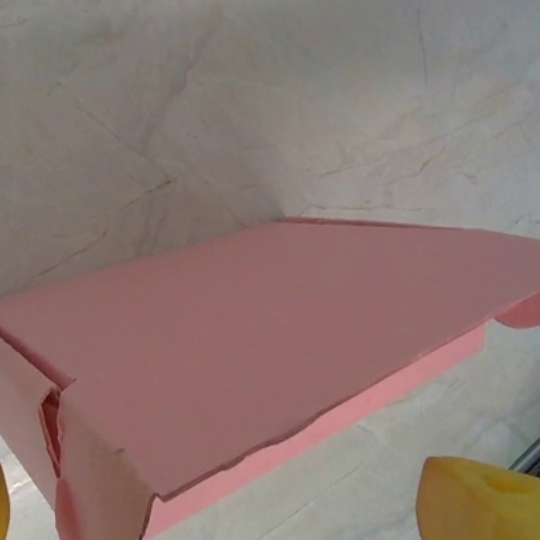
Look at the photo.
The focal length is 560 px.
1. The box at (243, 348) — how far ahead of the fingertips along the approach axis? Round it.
3 centimetres
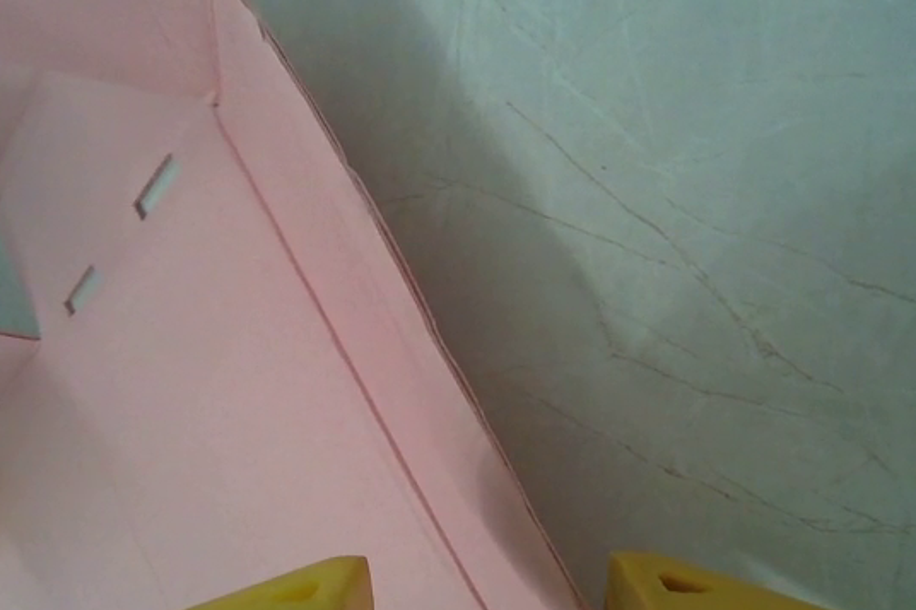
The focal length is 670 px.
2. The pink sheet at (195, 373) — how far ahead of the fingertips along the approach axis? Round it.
7 centimetres
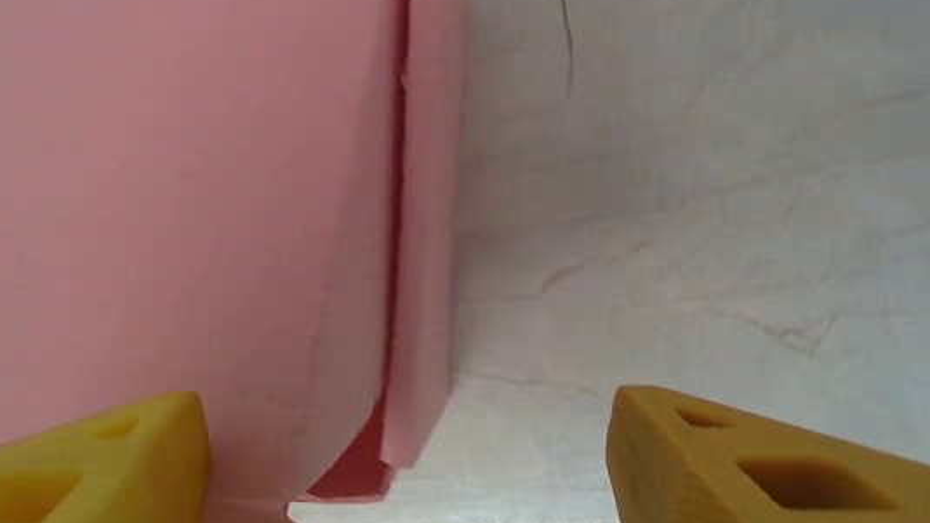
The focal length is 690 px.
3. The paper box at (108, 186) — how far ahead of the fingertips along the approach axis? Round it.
4 centimetres
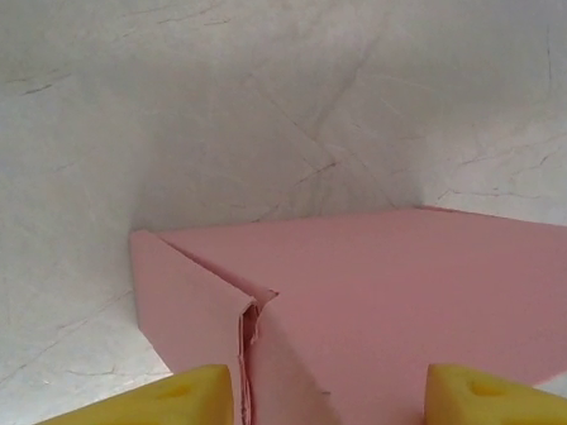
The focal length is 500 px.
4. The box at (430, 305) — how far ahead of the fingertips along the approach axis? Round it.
4 centimetres
